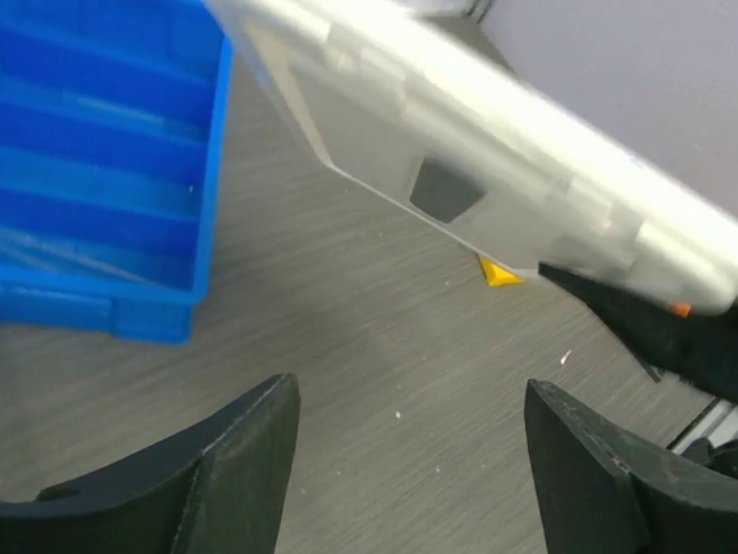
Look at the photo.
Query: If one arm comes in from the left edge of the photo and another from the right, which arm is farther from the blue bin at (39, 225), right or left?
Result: Right
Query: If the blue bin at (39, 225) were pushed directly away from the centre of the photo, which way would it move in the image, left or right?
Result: Left
